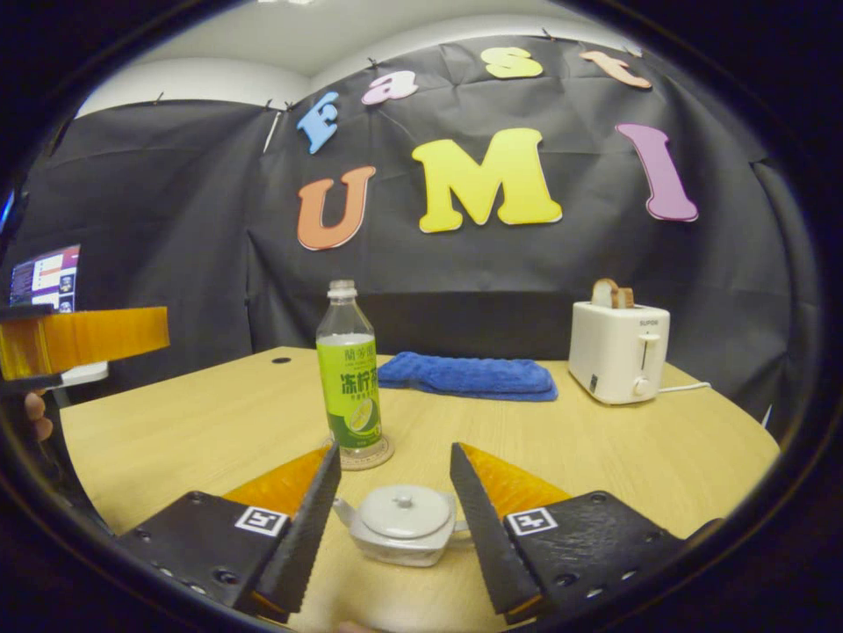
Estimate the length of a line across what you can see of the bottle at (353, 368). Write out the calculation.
Real size ≈ 5.3 cm
Endpoints: (320, 371), (376, 366)
Size in pixels = √((376 - 320)² + (371 - 366)²) = 56 px
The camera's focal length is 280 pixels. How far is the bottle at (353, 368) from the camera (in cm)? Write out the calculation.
Depth = focal length × real size / size in pixels = 280 × 5.3 / 56 = 26.5 cm
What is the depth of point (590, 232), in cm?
46.1
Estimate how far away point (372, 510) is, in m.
0.119
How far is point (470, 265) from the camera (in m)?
0.618
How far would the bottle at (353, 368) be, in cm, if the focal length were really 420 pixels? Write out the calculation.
Depth = focal length × real size / size in pixels = 420 × 5.3 / 56 = 39.8 cm
